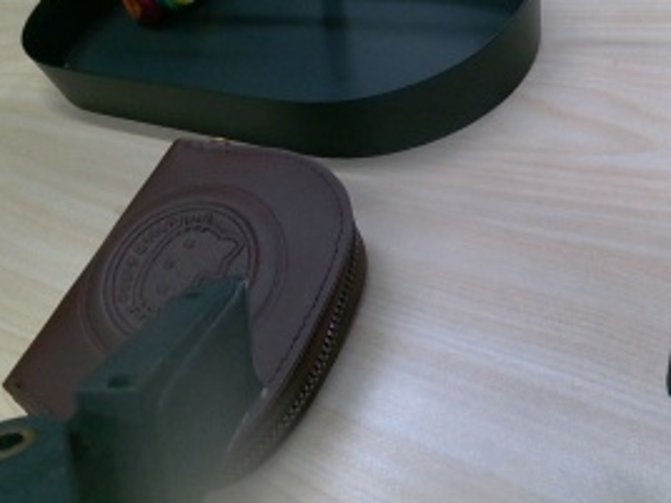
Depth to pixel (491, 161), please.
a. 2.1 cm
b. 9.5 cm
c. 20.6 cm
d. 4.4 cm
c
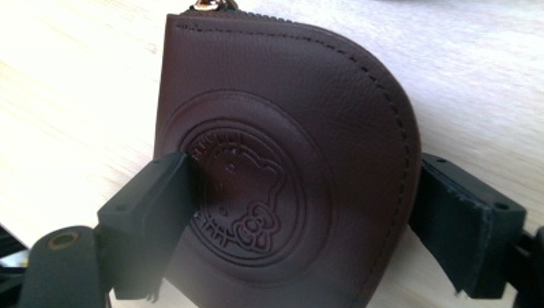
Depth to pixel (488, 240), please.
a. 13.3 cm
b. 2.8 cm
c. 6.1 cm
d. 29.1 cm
c
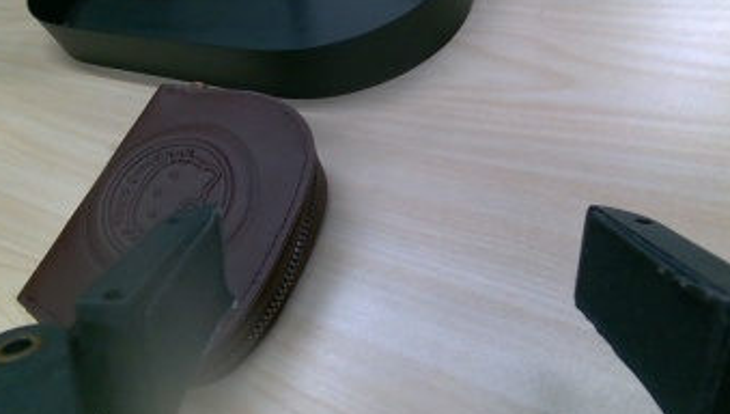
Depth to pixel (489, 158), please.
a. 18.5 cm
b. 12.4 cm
a
